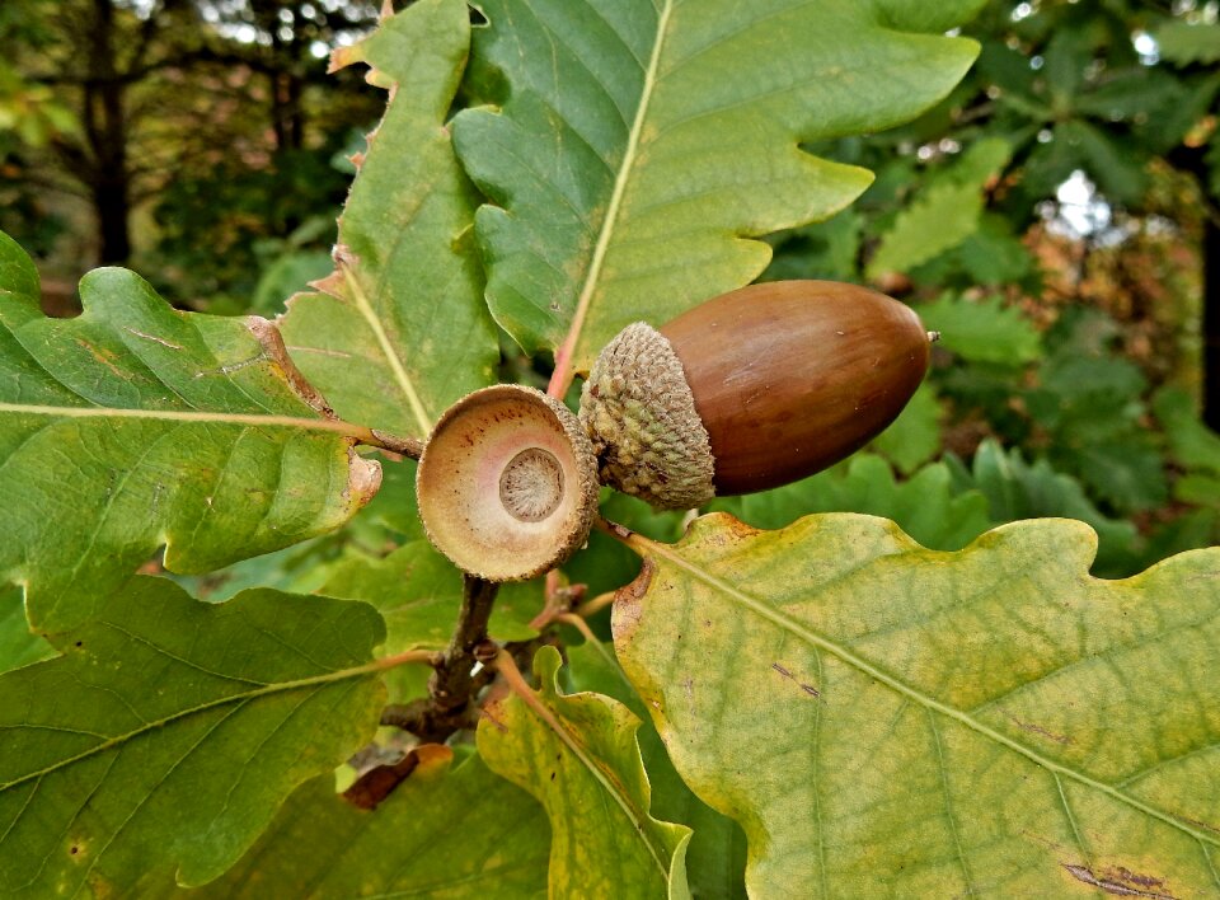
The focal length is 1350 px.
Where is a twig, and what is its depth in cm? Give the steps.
Pixel: (463, 647)
Opposite edges: (444, 712), (482, 579)
Span in the image = √((482 - 444)² + (712 - 579)²) = 138 px
Actual span ≈ 1.4 cm
Depth = focal length × actual span / span in the image = 1350 × 1.4 / 138 = 13.7 cm
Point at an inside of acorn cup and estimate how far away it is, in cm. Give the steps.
Pixel: (501, 484)
Opposite edges: (493, 388), (508, 579)
Span in the image = √((508 - 493)² + (579 - 388)²) = 192 px
Actual span ≈ 1.7 cm
Depth = focal length × actual span / span in the image = 1350 × 1.7 / 192 = 12.0 cm
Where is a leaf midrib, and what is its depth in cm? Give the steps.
Pixel: (594, 770)
Opposite edges: (528, 689), (667, 882)
Span in the image = √((667 - 528)² + (882 - 689)²) = 238 px
Actual span ≈ 2.2 cm
Depth = focal length × actual span / span in the image = 1350 × 2.2 / 238 = 12.5 cm
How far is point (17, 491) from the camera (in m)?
0.106
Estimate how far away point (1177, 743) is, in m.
0.103
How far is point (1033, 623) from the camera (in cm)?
10.8
